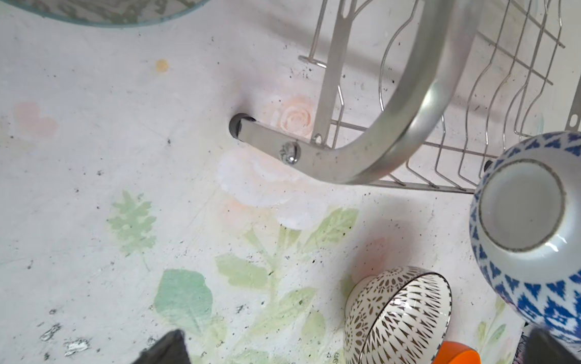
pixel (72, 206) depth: 0.200 m.
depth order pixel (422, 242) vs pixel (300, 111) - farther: Pixel (422, 242).
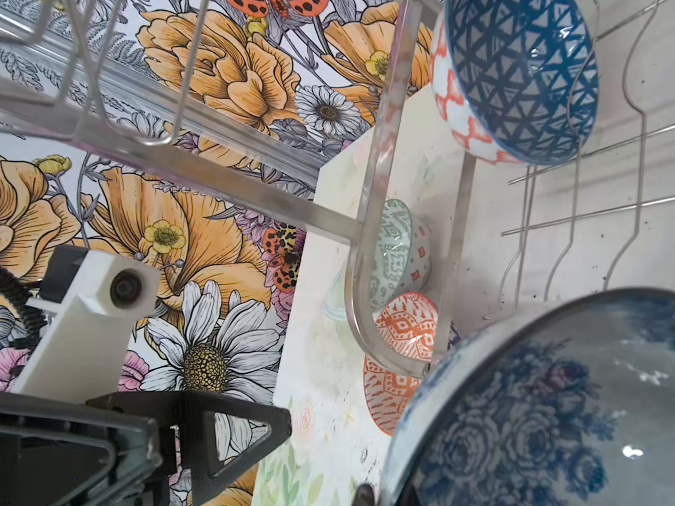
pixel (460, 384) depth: 0.066 m.
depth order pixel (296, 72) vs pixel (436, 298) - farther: Pixel (296, 72).
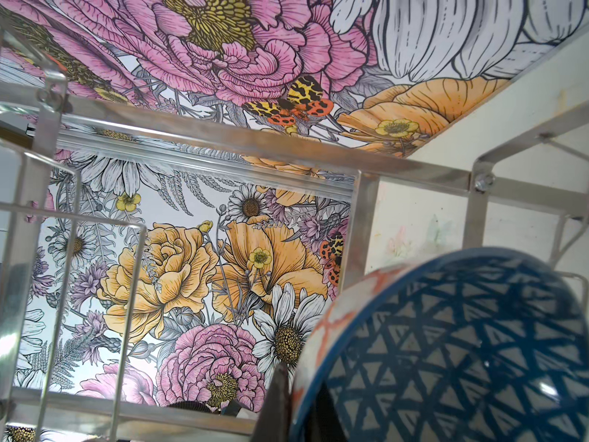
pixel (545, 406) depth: 0.095 m.
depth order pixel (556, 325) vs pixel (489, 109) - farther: Pixel (489, 109).
